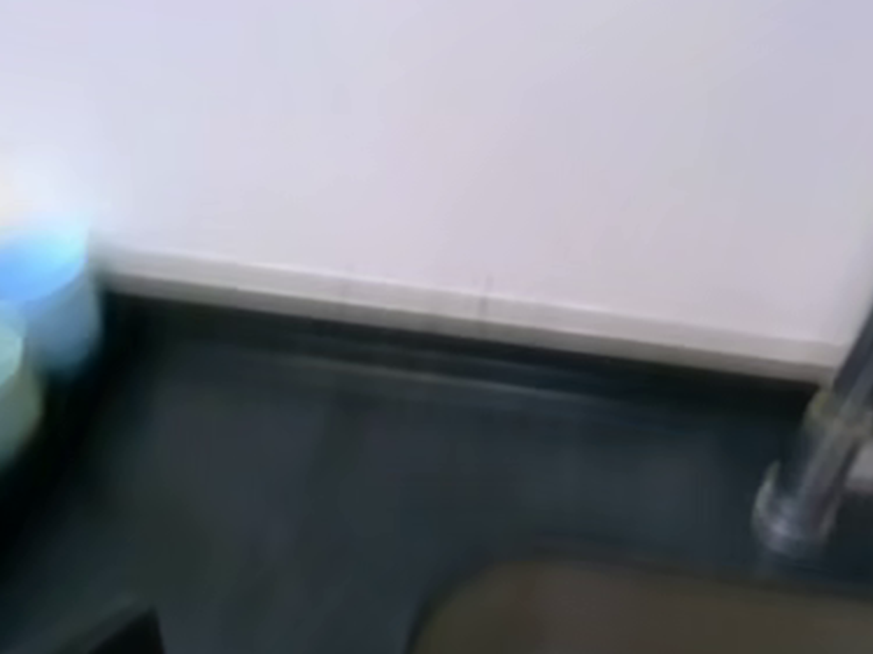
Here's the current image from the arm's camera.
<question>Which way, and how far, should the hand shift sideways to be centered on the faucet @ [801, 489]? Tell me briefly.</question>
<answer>Best guess: 141 millimetres to the right.</answer>
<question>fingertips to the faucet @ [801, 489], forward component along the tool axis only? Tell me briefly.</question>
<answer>Close to 289 millimetres.</answer>
